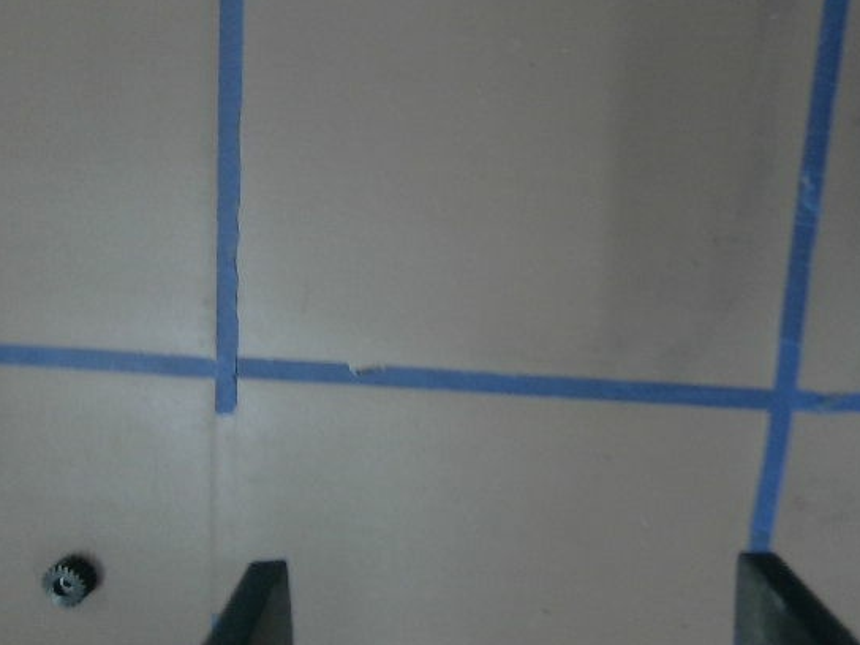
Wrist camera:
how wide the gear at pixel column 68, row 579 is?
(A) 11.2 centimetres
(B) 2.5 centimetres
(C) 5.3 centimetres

(B) 2.5 centimetres

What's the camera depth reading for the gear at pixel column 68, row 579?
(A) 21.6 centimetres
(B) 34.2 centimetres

(B) 34.2 centimetres

